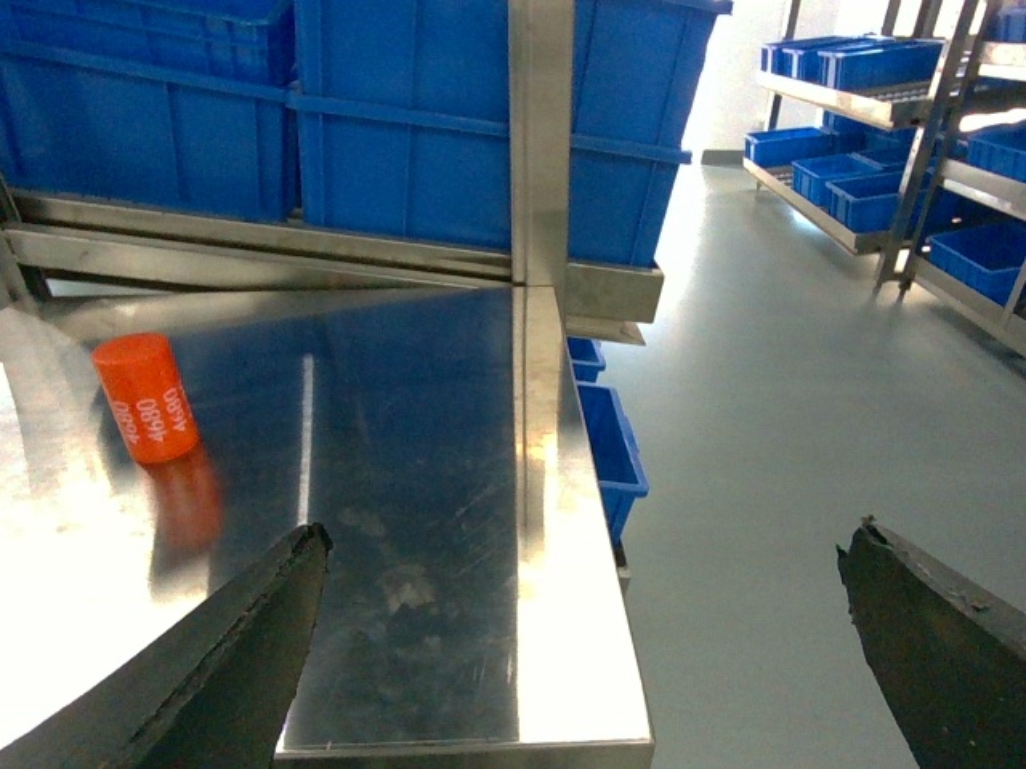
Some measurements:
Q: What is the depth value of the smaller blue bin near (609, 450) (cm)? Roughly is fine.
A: Close to 126 centimetres.
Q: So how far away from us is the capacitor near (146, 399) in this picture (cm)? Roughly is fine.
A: That's 44 centimetres.
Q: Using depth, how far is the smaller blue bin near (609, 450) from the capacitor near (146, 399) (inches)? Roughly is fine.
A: Estimated: 37 inches.
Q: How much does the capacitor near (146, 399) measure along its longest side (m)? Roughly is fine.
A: Around 0.09 metres, longest side.
